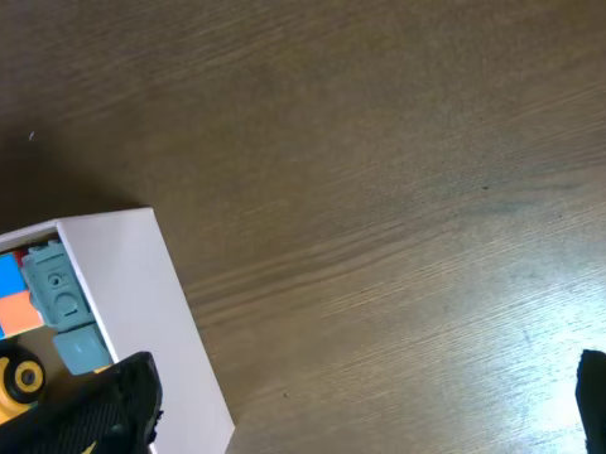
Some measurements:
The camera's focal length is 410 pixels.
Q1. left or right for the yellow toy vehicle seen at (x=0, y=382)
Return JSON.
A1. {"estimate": "left"}

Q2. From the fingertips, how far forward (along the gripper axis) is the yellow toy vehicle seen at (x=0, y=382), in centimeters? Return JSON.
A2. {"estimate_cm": 13.2}

